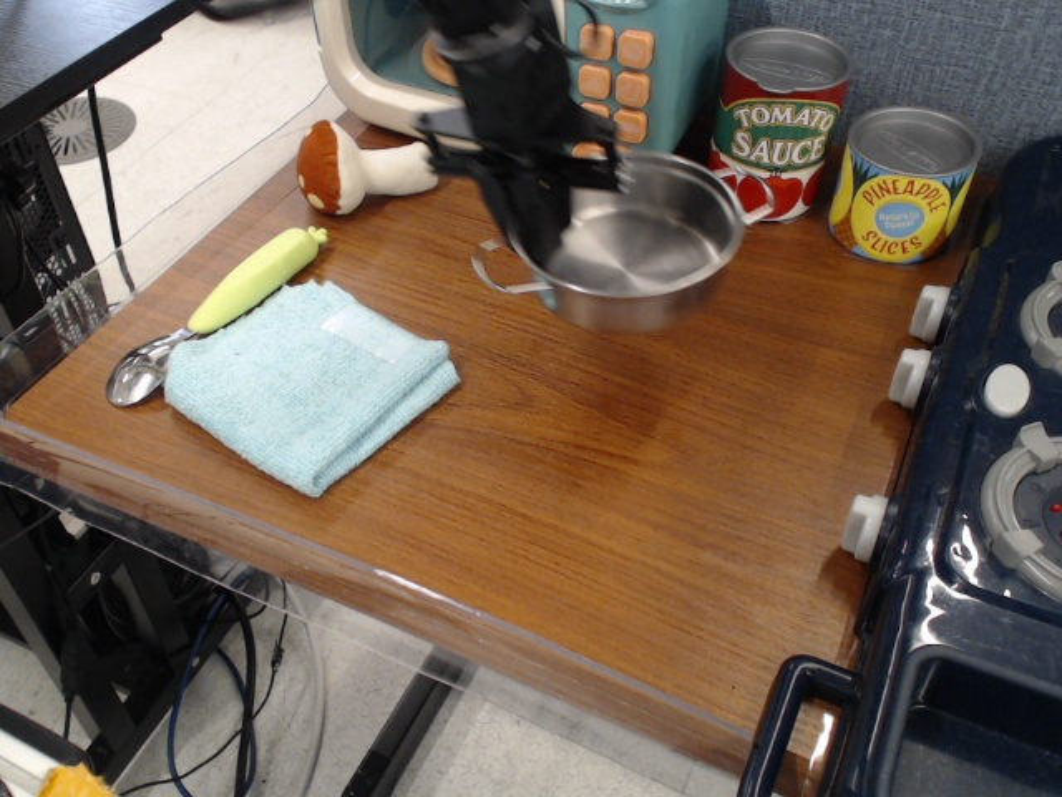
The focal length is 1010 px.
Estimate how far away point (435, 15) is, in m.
0.391
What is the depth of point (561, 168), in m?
0.436
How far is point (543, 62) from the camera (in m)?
0.422
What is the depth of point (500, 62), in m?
0.398
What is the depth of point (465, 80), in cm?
41.4
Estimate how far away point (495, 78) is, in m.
0.406
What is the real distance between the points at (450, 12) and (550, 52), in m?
0.054
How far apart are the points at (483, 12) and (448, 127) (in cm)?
6.8
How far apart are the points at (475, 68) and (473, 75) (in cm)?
0.4
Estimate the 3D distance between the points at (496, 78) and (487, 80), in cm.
0.5
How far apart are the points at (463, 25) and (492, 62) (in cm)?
1.8
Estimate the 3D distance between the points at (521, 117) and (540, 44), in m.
0.031
